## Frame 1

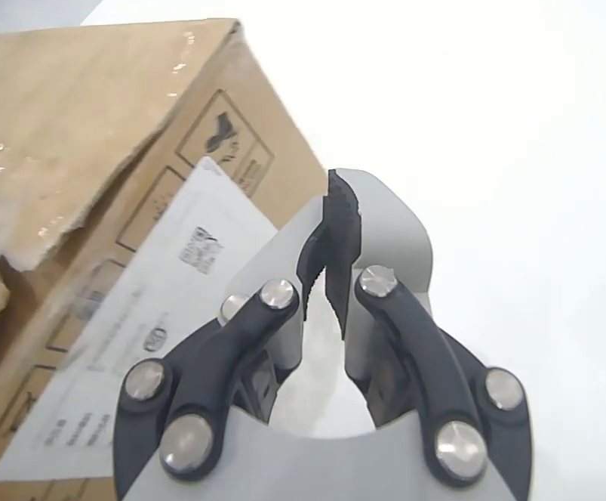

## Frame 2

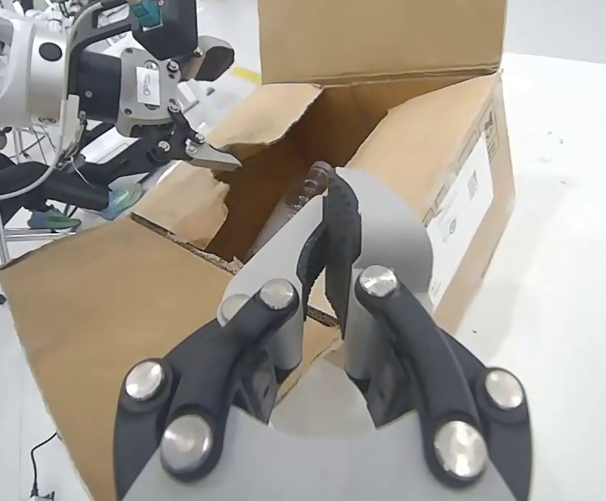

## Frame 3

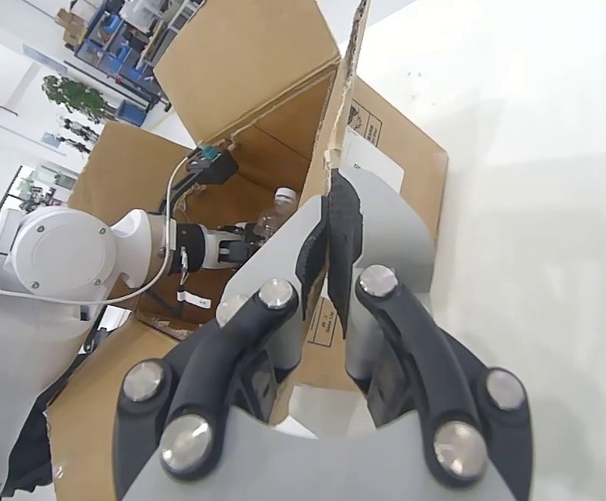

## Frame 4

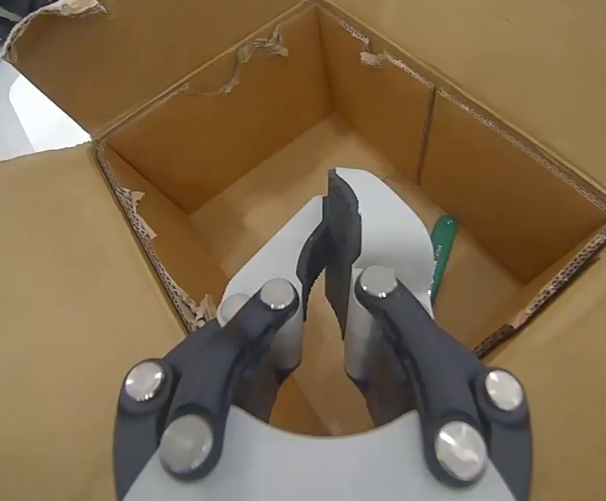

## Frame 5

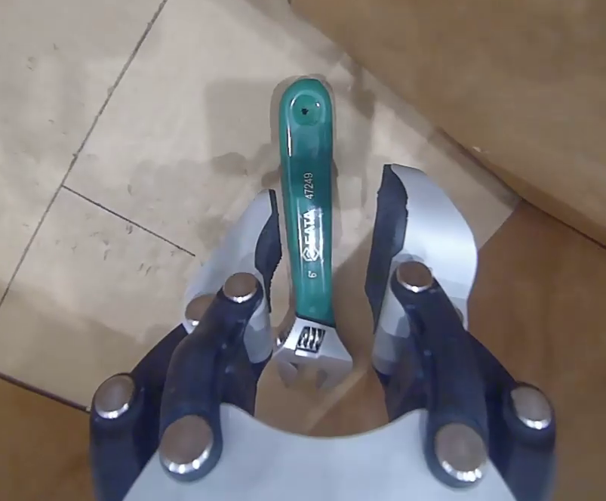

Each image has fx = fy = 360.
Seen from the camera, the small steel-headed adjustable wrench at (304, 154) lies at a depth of 0.135m.
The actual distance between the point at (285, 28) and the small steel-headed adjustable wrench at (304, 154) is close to 0.049m.
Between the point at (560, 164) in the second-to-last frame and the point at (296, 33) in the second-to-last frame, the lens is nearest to the point at (560, 164) in the second-to-last frame.
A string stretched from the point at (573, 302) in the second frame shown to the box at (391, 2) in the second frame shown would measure 0.315m.
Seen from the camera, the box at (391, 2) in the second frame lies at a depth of 0.306m.
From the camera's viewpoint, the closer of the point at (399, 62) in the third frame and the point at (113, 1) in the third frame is the point at (399, 62) in the third frame.
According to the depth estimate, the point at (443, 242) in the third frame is 0.335m from the camera.
